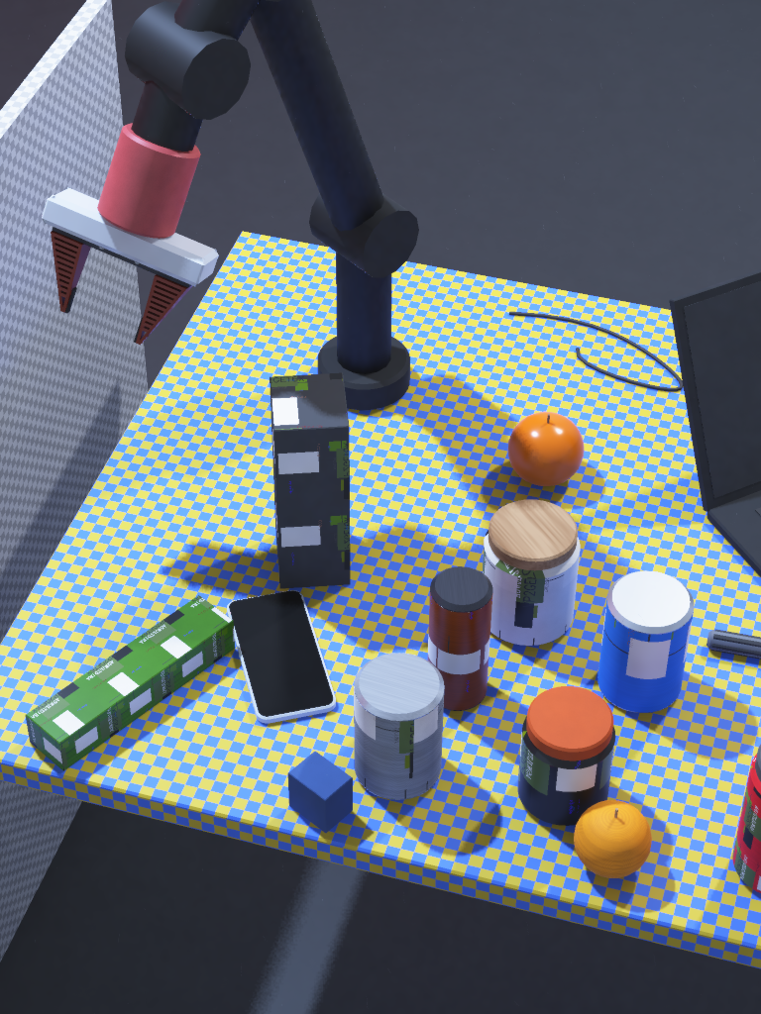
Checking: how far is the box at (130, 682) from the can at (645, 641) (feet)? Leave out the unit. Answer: 1.5
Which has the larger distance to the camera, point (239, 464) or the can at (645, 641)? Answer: point (239, 464)
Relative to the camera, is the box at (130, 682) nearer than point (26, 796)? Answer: yes
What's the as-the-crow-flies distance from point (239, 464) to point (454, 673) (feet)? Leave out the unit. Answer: 1.3
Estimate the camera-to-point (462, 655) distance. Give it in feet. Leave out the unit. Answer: 5.7
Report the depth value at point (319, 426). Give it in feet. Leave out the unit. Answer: 5.8
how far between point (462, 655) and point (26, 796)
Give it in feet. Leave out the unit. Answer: 2.8
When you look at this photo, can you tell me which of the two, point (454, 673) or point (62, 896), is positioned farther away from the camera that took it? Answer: point (62, 896)
